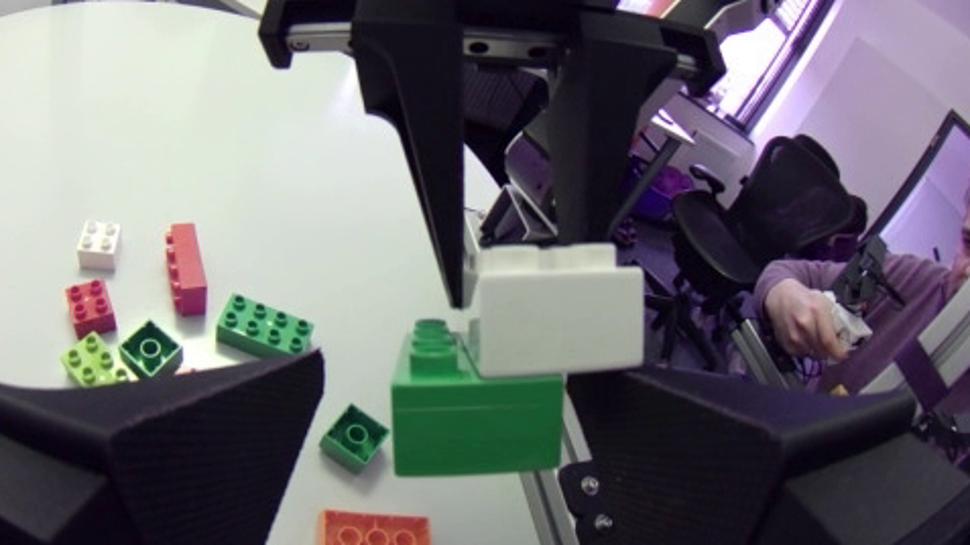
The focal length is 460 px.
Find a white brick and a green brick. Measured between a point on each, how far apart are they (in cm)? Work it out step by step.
White brick: pixel (556, 310), depth: about 8.3 cm
Green brick: pixel (468, 399), depth: about 8.0 cm
Difference in the image plane: about 2.3 cm
Depth difference = 8.3 - 8.0 = 0.3 cm
Straight-line distance = sqrt(difference in the image plane^2 + depth difference^2) = sqrt(2.3^2 + 0.3^2) = 2.3 cm
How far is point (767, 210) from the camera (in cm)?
157.5
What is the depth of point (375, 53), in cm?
13.2
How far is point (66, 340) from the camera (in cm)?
22.6
